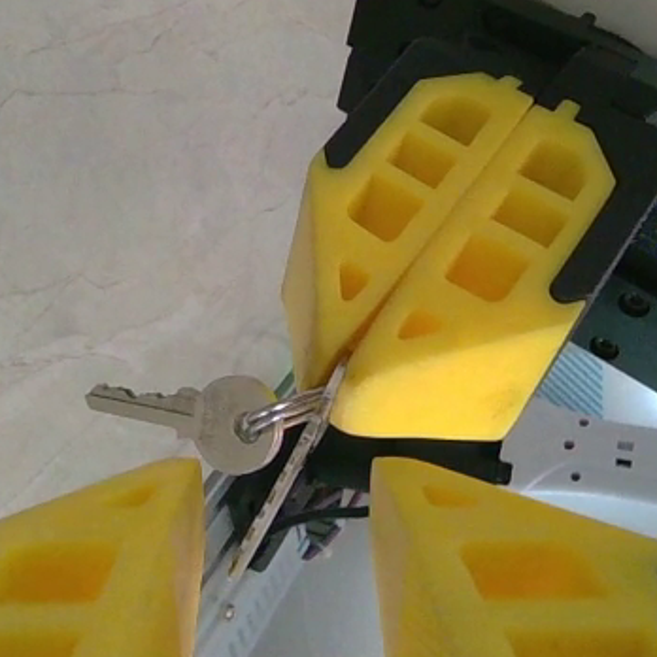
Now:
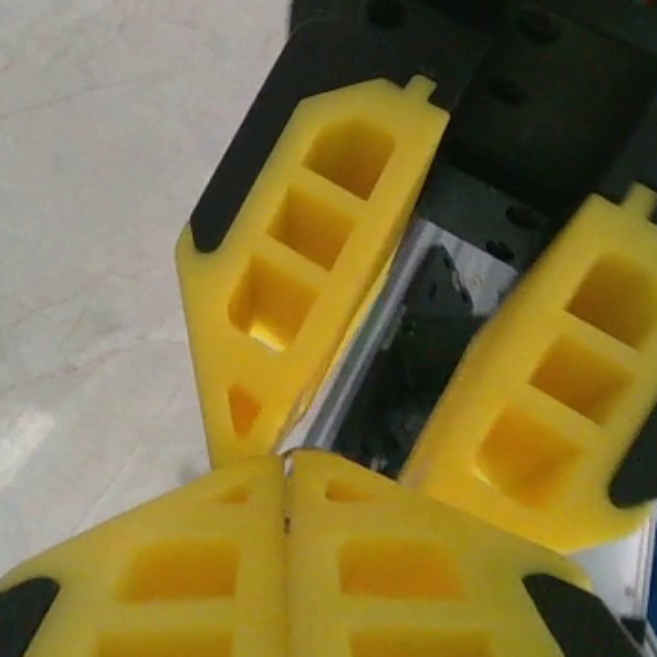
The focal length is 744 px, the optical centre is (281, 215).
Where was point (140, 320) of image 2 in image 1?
[94, 330]
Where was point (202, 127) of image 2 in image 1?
[198, 157]
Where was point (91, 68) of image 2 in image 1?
[120, 71]
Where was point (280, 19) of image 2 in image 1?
[289, 74]
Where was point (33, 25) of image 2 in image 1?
[81, 13]
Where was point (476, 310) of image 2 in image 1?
hidden
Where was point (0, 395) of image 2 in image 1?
out of view
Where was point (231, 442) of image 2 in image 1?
moved
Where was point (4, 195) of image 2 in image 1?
[9, 171]
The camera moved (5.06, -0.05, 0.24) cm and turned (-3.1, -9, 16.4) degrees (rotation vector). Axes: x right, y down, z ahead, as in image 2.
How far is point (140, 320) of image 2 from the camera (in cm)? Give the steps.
In image 1: (94, 330)
Lens distortion: small
Without the rotation = (94, 330) rotated by (3.1, 9, -16.4) degrees = (247, 318)
Shift in x = 247 − 140 = 107 px
Pixels from centre = 247 − 281 = -34 px
Depth = (focal length × move right − pixels from centre × move ahead) / shift = (744 × 5.06 − (-34) × 0.24) / 107 = (3764.64 − (-8.16)) / 107 = 3772.8 / 107 = 35.3 cm
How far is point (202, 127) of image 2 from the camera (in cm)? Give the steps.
In image 1: (198, 157)
Lens distortion: small
Without the rotation = (198, 157) rotated by (3.1, 9, -16.4) degrees = (295, 126)
Shift in x = 295 − 202 = 93 px
Pixels from centre = 295 − 281 = 14 px
Depth = (focal length × move right − pixels from centre × move ahead) / shift = (744 × 5.06 − 14 × 0.24) / 93 = (3764.64 − 3.36) / 93 = 3761.28 / 93 = 40.4 cm
